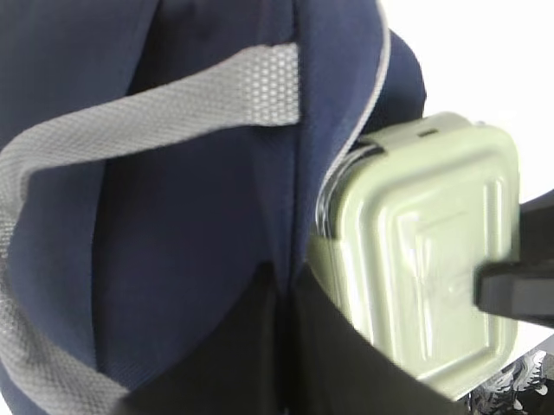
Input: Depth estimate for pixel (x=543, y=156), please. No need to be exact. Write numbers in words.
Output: sixty centimetres
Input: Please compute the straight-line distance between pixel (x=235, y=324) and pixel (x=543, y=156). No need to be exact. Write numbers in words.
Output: sixty-four centimetres
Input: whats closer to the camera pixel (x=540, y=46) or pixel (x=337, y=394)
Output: pixel (x=337, y=394)
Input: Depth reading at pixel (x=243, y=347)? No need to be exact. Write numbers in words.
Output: seven centimetres
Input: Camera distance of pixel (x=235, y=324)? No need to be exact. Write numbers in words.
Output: eight centimetres
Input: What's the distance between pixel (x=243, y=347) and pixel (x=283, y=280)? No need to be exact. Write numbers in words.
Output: three centimetres
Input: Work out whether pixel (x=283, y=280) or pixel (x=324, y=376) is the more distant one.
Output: pixel (x=283, y=280)
